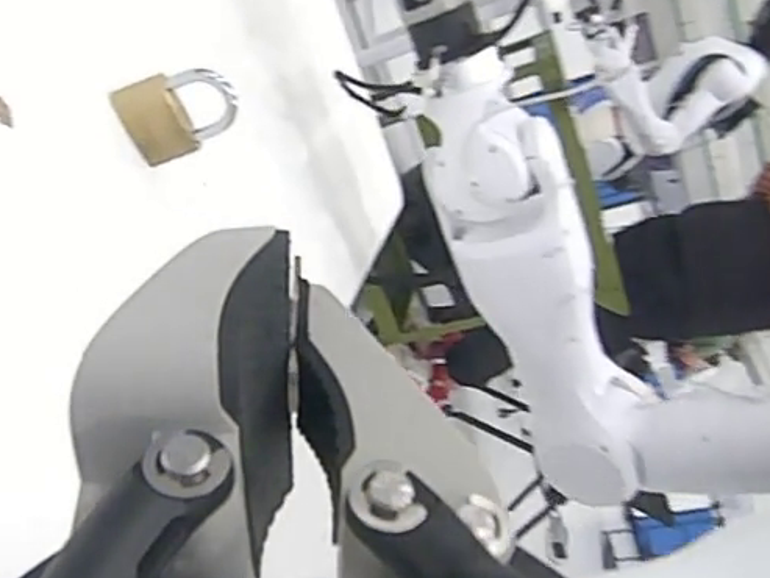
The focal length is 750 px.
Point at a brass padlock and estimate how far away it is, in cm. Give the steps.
Position in the image: (152, 111)
Edges: (164, 75), (194, 152)
Size in the image = √((194 − 164)² + (152 − 75)²) = 83 px
Physical size ≈ 4.2 cm
Depth = focal length × physical size / size in the image = 750 × 4.2 / 83 = 38.0 cm
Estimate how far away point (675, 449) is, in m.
0.643
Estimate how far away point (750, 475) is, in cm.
60.5
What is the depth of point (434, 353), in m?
2.586
